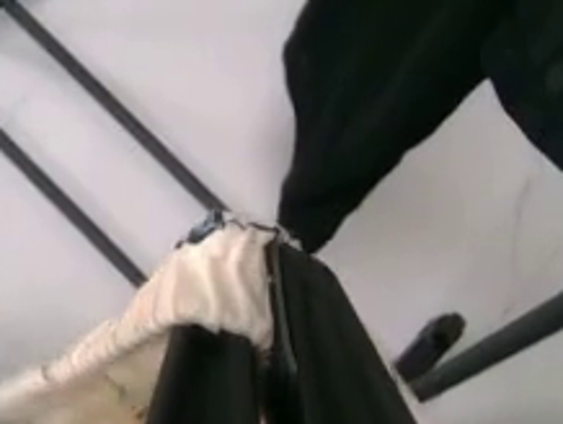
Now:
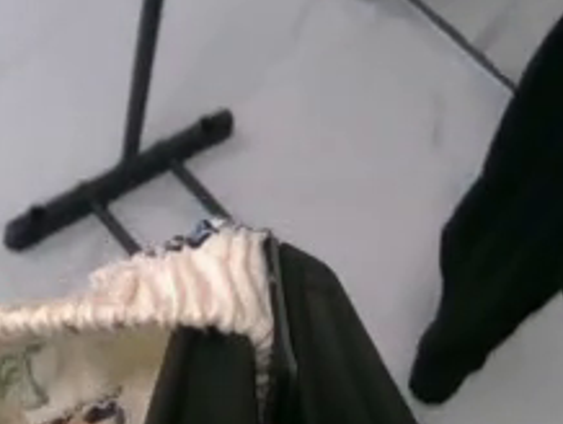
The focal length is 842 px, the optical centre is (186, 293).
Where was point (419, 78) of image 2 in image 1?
out of view
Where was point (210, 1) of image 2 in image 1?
out of view
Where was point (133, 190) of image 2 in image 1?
out of view
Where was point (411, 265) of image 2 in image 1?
[279, 100]
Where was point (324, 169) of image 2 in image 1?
out of view
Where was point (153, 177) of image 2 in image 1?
out of view
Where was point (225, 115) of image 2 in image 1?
out of view
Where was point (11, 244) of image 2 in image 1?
out of view
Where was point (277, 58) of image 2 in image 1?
out of view
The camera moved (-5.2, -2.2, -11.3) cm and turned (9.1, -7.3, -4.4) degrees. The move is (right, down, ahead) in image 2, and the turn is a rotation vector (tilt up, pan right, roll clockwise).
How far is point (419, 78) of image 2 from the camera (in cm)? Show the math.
Same point in image 1: out of view, so can't triangulate
Depth: about 144.9 cm
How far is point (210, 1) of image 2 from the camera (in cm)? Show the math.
Same point in image 1: out of view, so can't triangulate
Depth: about 146.3 cm
